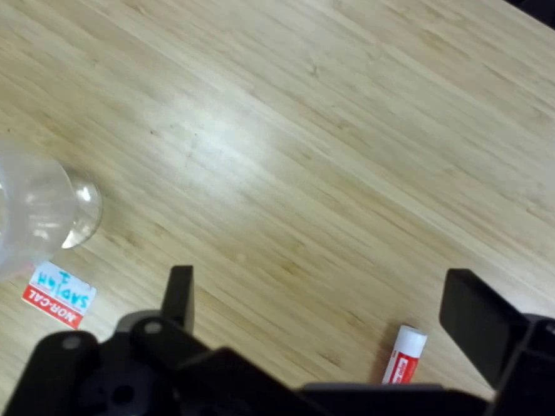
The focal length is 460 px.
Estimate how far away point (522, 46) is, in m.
0.320
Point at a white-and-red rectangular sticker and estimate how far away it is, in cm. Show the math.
Pixel: (57, 293)
Edge pixels: (30, 277), (87, 310)
Apparent size = √((87 - 30)² + (310 - 277)²) = 66 px
Physical size ≈ 5.2 cm
Depth = focal length × physical size / apparent size = 460 × 5.2 / 66 = 36.2 cm
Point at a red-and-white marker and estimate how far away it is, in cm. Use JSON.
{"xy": [411, 339], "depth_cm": 31.6}
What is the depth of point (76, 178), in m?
0.343
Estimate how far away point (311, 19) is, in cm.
33.0
